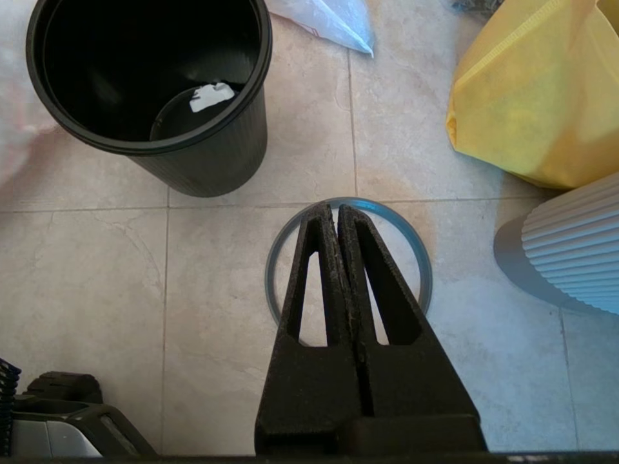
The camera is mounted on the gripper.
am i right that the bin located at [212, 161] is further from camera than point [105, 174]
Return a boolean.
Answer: false
